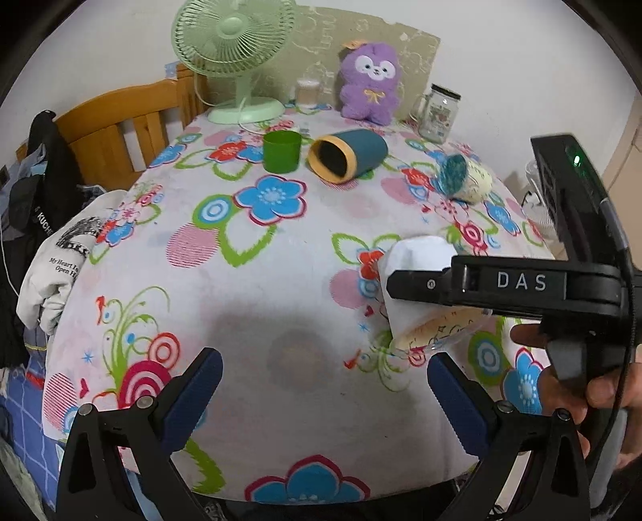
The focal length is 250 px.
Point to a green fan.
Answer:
[236, 52]

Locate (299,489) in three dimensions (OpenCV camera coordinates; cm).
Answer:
(-1.5, 13.5, 11.5)

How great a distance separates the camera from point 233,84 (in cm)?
44.8

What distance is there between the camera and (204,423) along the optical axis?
0.132 meters

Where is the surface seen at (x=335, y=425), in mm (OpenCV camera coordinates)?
(8, 98, 144)

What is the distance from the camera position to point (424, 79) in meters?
0.448

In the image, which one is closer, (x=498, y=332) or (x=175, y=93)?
(x=498, y=332)

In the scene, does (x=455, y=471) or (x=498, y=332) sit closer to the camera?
(x=455, y=471)

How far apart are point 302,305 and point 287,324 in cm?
2.1

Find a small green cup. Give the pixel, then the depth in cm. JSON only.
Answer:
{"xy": [281, 152], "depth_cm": 27.5}

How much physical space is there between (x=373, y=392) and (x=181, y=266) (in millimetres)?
195

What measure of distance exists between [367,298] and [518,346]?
0.179 m

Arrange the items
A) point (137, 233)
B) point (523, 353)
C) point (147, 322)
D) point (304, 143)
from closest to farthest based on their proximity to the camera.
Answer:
point (147, 322), point (523, 353), point (137, 233), point (304, 143)

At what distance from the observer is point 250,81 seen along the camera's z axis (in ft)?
1.249

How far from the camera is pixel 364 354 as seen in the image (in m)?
0.178

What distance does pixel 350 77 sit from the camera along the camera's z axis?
0.408m

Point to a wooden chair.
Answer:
(120, 124)

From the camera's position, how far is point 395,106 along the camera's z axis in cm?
45.5

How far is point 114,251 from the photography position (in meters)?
0.198

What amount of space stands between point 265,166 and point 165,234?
0.158 m
